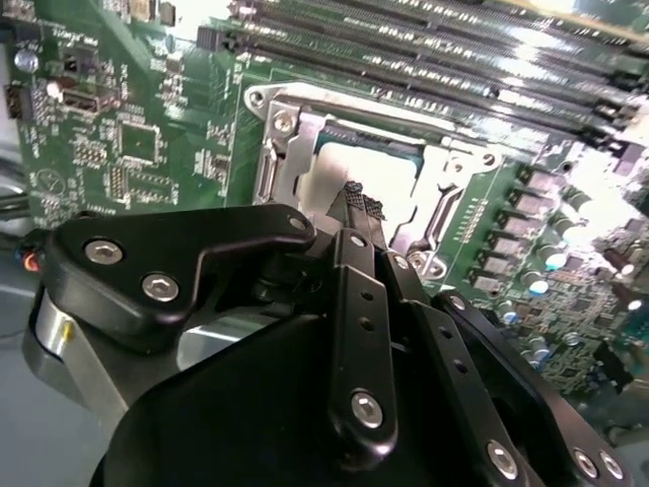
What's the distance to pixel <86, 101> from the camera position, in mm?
144 millimeters
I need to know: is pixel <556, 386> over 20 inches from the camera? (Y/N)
N
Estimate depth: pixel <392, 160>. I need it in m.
0.155 meters
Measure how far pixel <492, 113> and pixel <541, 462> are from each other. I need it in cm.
11.6 centimeters
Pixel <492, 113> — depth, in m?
0.149 meters
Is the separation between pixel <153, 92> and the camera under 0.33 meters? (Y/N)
Y
